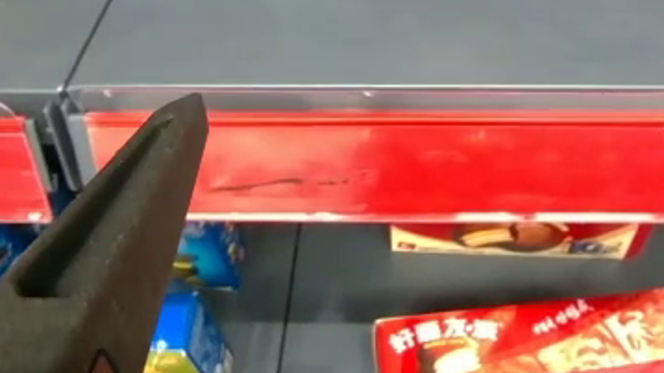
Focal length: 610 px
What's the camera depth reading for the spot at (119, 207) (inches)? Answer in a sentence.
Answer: I'd estimate 3.7 inches.
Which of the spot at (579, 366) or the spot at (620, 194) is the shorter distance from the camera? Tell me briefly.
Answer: The spot at (620, 194).
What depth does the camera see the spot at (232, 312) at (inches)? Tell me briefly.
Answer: 24.1 inches or so.
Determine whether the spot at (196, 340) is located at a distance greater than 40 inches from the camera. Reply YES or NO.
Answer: NO
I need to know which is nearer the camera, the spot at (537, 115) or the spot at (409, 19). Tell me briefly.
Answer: Closer: the spot at (537, 115)
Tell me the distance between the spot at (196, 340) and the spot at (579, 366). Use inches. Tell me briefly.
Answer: Around 11.6 inches.
